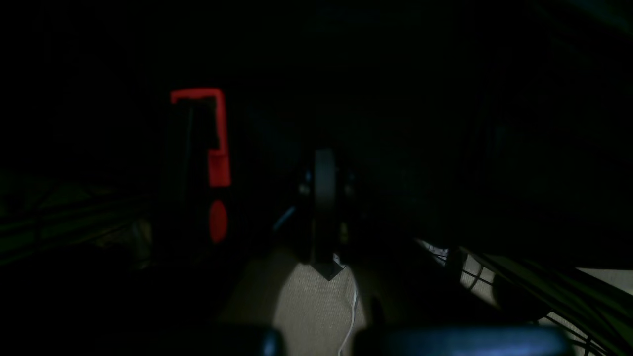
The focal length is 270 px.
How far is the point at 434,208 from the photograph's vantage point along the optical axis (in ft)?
0.527

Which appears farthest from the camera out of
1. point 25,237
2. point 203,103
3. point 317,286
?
point 317,286

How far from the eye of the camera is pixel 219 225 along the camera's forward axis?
0.143 meters

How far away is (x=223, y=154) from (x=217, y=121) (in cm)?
1.8

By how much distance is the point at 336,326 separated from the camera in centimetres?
97.4

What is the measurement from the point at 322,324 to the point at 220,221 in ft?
3.171

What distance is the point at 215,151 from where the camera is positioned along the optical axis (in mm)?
152

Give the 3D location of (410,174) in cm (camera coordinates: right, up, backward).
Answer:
(5.2, 0.4, -15.9)

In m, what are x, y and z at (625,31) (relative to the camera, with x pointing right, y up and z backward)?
(0.171, 0.084, -0.146)

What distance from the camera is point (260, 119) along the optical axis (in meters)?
0.158

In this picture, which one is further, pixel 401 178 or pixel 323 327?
pixel 323 327

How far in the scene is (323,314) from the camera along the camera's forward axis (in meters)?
0.969

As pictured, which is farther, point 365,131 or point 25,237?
point 25,237

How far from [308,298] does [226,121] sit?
927 millimetres

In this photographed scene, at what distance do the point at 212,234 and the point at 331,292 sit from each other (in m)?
0.916

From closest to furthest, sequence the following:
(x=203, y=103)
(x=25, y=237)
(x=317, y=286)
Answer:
(x=203, y=103), (x=25, y=237), (x=317, y=286)

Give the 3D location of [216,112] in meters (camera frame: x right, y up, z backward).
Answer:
(-0.059, 0.038, -0.150)

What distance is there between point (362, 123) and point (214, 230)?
3.94 inches

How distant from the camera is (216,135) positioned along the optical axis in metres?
0.151

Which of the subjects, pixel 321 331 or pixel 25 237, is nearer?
pixel 25 237

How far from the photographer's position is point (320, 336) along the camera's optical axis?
0.972 meters

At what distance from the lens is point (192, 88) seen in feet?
0.518

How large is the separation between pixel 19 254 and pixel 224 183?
43.8cm
